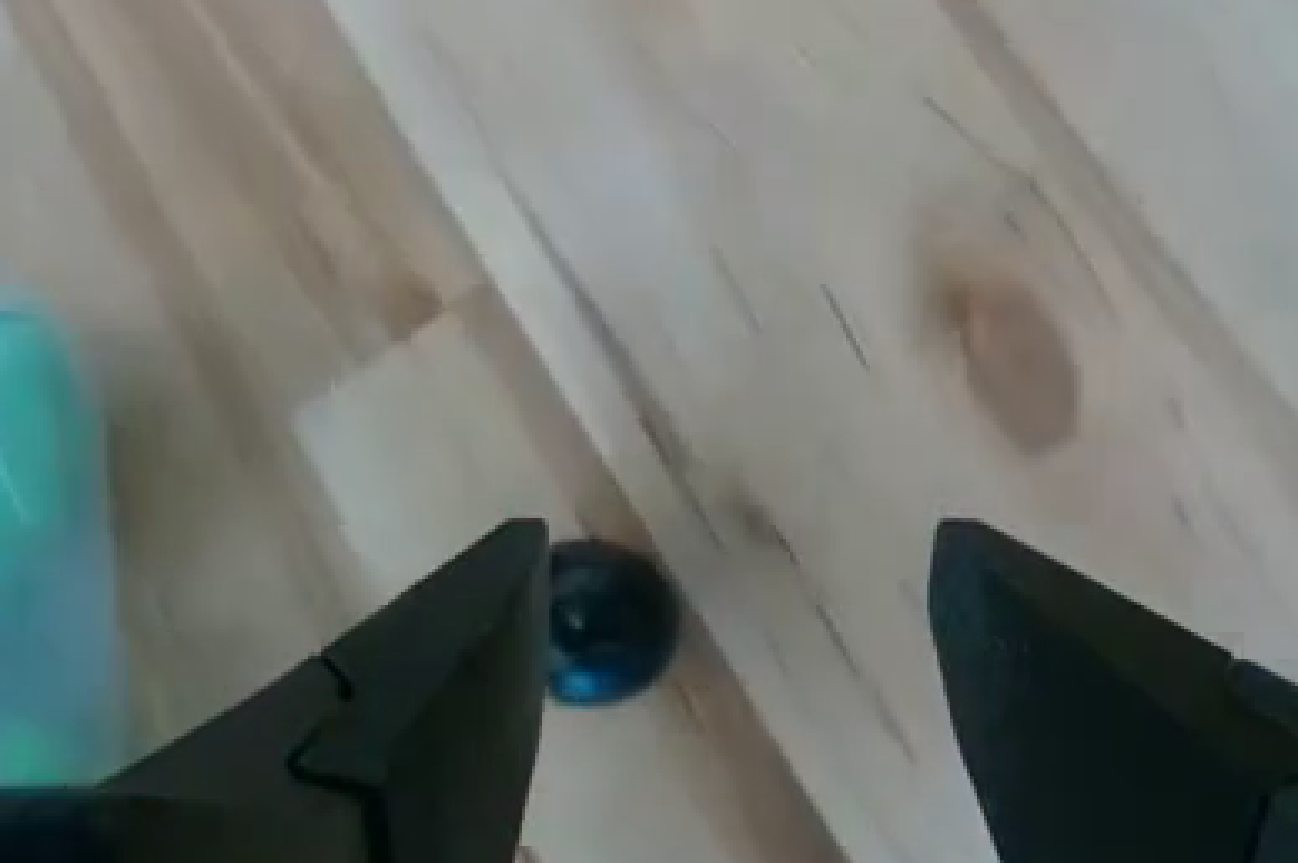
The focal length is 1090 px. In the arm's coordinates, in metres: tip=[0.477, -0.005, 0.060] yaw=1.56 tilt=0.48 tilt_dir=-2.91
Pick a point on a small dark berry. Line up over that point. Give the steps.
Small dark berry: at (603, 627)
Going straight down, the gripper lands at: (782, 554)
Offset right in the image: about -0.027 m
Offset up in the image: about -0.011 m
Image right, in the arm's axes = (cos(yaw), sin(yaw)) = (cos(1.56), sin(1.56)) = (0.011, 1.000)
Image up, in the arm's axes = (-sin(yaw), cos(yaw)) = (-1.000, 0.011)
Move = offset right * image right + offset up * image up = -0.027 * (0.011, 1.000) + (-0.011) * (-1.000, 0.011) = (0.011, -0.027) m
Target = tip + move = (0.477, -0.005) + (0.011, -0.027) = (0.488, -0.032) m
Length of the move = sqrt(0.011^2 + (-0.027)^2) = 0.029 m
Lined up to begin with (within 0.02 m)? 0.029 >= 0.02, so no
